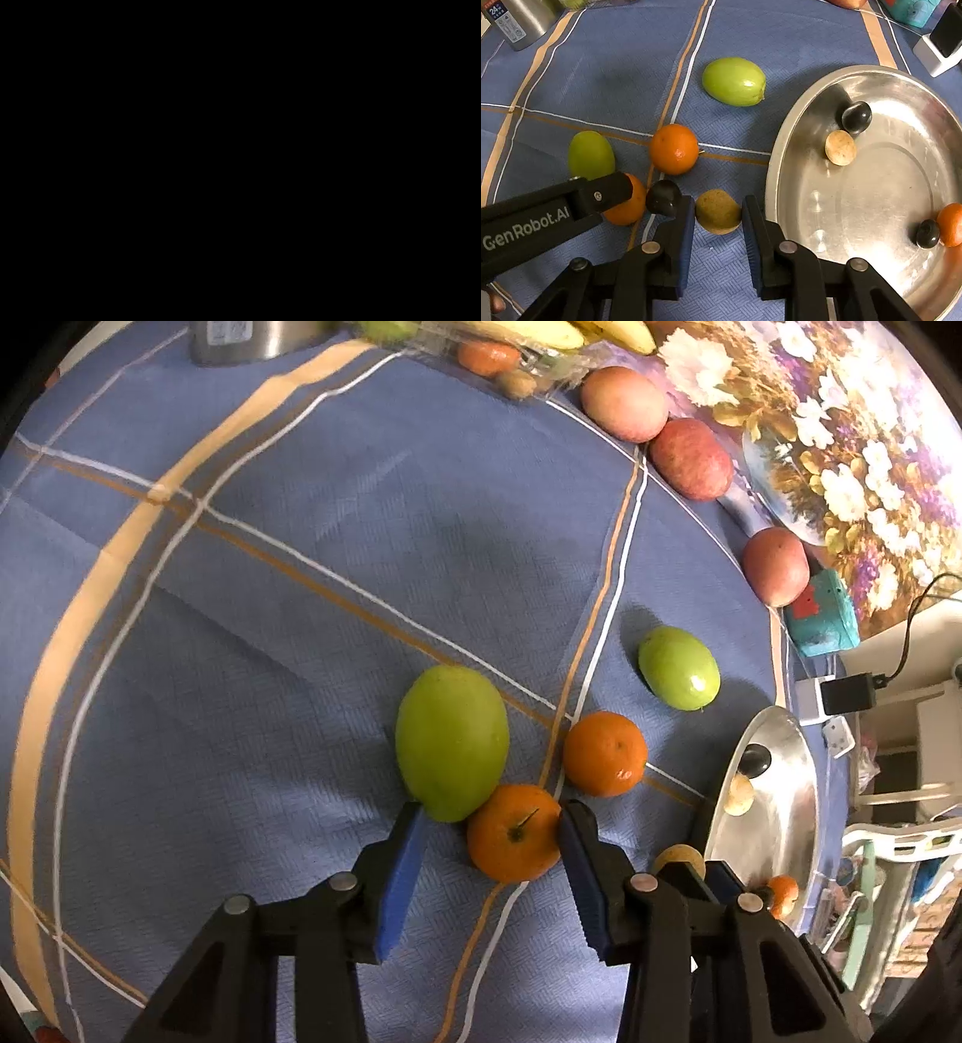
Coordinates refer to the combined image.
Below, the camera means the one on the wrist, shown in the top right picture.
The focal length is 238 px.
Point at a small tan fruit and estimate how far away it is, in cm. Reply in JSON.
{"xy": [717, 210], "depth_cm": 11.9}
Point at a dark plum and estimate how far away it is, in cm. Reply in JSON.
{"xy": [856, 117], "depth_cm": 16.3}
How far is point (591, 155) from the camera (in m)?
0.156
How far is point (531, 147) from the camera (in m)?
0.197
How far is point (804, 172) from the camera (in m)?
0.164
